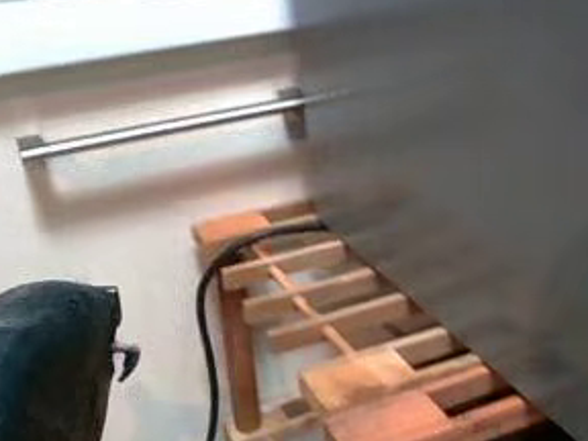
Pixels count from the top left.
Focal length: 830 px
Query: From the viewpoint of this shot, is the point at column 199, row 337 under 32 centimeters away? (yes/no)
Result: no
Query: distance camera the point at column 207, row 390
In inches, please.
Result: The depth is 25.6 inches.
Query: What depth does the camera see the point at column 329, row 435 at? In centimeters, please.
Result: I'd say 38.7 centimeters.
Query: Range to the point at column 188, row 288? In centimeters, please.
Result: Close to 61.4 centimeters.
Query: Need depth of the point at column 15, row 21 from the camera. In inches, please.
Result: Looks like 19.5 inches.
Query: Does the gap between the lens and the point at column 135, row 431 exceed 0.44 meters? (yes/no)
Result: yes
